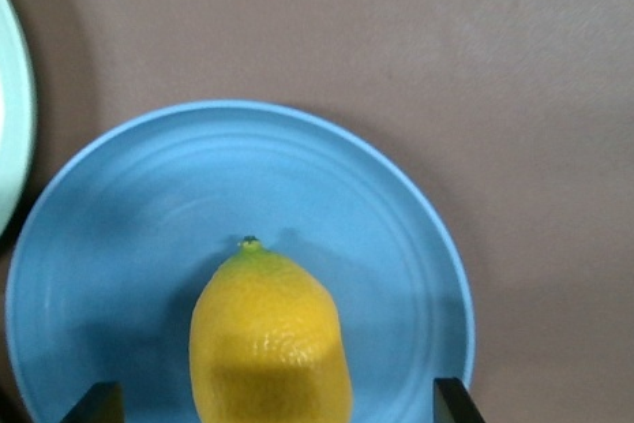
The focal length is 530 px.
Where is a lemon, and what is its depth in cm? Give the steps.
Location: (270, 359)
Edge pixels: (189, 372), (343, 344)
Size in pixels = sqrt((343 - 189)^2 + (372 - 344)^2) = 157 px
Actual size: about 5.5 cm
Depth = focal length * actual size / size in pixels = 530 * 5.5 / 157 = 18.6 cm
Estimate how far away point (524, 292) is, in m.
0.230
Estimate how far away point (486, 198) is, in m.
0.225
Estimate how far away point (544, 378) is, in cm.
23.4
